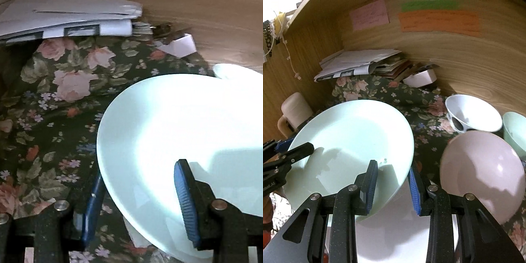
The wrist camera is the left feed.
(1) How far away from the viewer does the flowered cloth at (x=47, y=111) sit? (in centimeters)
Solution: 29.1 centimeters
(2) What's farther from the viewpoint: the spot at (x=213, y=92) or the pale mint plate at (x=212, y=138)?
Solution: the spot at (x=213, y=92)
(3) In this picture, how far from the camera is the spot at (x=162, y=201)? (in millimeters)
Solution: 112 millimeters
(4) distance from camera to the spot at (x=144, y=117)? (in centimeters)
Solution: 15.6 centimeters
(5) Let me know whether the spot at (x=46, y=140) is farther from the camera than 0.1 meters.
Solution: yep
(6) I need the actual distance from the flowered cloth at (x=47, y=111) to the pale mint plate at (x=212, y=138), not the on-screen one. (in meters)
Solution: 0.236 meters
